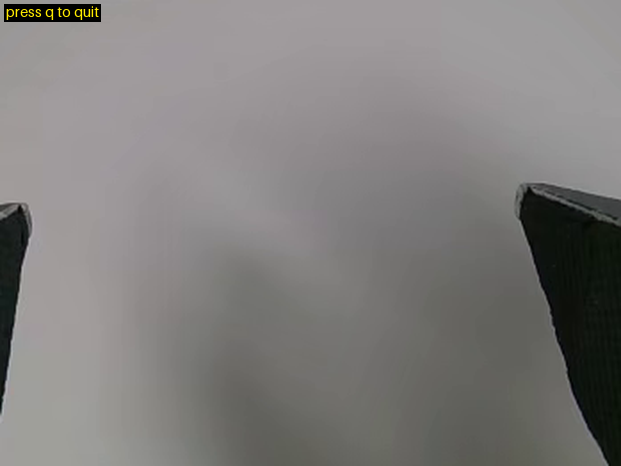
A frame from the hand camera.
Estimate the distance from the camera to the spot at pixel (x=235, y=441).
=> 153 mm
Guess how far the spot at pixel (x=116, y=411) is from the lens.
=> 151 mm
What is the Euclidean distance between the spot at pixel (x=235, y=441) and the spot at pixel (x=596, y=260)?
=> 92 mm
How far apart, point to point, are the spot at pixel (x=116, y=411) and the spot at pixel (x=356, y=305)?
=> 61 mm
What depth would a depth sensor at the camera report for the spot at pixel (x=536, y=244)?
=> 102 mm
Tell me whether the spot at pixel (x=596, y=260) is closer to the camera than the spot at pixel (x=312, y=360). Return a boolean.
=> True
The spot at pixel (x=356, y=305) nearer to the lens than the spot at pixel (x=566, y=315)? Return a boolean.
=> False
